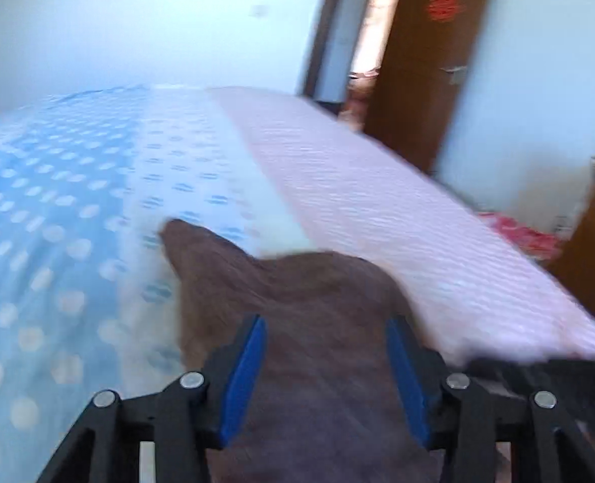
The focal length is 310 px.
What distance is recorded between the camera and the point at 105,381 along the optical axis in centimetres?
18.0

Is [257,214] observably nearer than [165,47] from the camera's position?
Yes

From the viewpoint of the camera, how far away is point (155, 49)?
1.520 m

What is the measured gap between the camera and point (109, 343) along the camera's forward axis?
20.6 centimetres

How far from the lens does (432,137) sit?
2.067 m

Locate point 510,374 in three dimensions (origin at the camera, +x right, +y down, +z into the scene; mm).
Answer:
(109, 70, 121)

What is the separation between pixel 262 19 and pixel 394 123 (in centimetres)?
135.7

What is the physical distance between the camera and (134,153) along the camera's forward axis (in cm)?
48.0

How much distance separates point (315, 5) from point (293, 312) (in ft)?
7.559

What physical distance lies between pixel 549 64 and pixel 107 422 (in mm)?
2236

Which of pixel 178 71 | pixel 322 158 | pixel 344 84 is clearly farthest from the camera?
pixel 344 84

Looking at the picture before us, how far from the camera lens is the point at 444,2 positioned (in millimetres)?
1599

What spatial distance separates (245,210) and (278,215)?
0.147 ft

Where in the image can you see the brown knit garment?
(313, 384)

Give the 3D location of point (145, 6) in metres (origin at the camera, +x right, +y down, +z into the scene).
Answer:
(-0.975, -1.436, 1.310)

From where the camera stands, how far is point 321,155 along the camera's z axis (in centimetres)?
62.7

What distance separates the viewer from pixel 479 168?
1.831 metres

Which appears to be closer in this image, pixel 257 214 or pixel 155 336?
pixel 155 336
